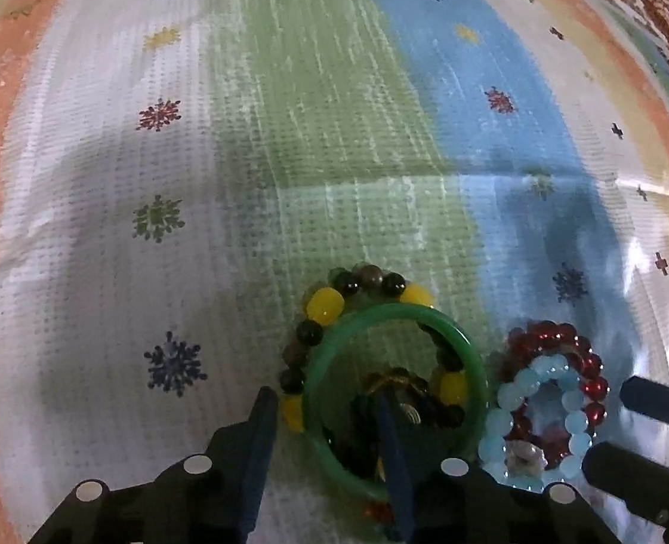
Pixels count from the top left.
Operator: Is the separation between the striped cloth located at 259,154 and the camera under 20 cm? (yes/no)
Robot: yes
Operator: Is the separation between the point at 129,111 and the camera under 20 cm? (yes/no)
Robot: yes
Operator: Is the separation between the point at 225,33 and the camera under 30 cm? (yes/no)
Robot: yes
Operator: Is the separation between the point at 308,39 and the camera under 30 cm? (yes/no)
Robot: yes
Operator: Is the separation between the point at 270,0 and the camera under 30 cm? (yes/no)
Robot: yes
